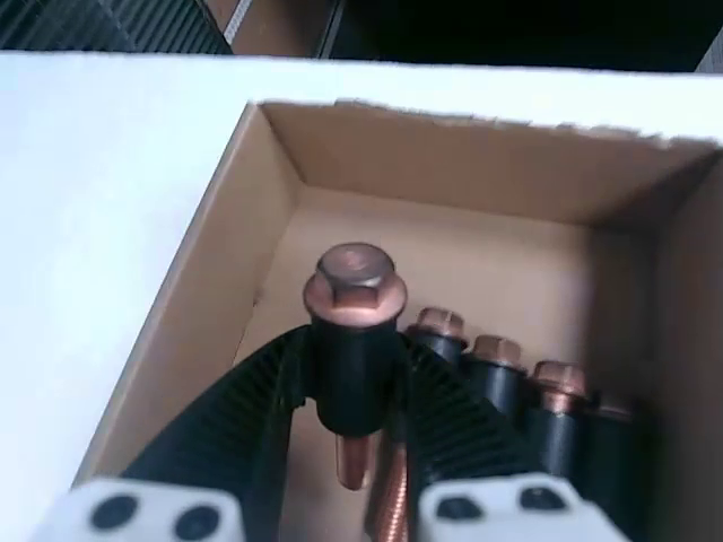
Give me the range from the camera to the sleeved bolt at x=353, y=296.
about 11.2 centimetres
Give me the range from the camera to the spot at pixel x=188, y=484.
about 7.9 centimetres
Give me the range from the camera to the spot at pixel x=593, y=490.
about 14.5 centimetres
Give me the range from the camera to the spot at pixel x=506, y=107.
about 23.1 centimetres
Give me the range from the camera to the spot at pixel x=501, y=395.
about 15.8 centimetres
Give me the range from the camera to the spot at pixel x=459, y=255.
about 20.2 centimetres
